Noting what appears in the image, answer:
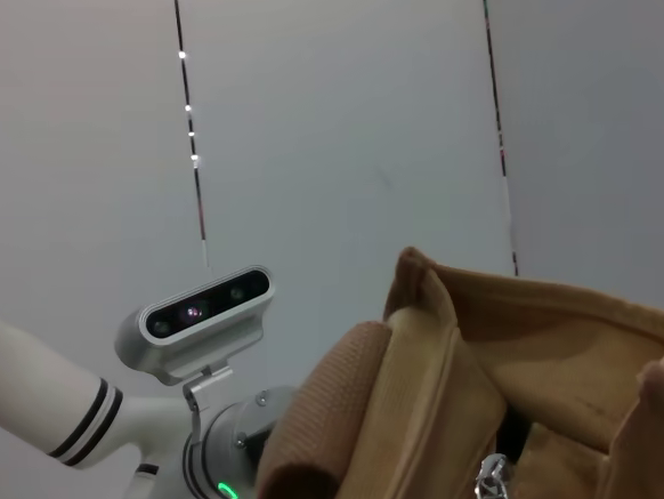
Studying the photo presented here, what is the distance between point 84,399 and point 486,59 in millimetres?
705

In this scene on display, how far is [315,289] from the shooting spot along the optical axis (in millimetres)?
867

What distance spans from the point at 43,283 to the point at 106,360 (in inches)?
4.39

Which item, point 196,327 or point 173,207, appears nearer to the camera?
point 196,327

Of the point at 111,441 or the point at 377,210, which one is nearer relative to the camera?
the point at 111,441

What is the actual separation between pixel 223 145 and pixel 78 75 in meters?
0.180

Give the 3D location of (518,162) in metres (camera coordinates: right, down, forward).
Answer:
(0.245, -0.114, 0.904)

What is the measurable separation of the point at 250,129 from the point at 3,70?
282 mm

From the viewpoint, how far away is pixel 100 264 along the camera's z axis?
2.657ft

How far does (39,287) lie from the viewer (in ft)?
2.606

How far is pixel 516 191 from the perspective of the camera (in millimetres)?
916

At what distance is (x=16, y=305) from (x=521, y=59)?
672mm

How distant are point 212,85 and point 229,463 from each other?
1.941ft

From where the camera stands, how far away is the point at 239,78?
855mm

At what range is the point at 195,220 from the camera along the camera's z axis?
837 millimetres

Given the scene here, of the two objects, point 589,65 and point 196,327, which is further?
point 589,65

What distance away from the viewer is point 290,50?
871mm

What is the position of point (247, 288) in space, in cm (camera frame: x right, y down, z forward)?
(-4.7, 2.1, 38.0)

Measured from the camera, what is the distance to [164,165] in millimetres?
831

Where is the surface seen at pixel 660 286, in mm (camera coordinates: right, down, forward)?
(333, 37, 700)

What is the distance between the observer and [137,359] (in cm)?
36.7
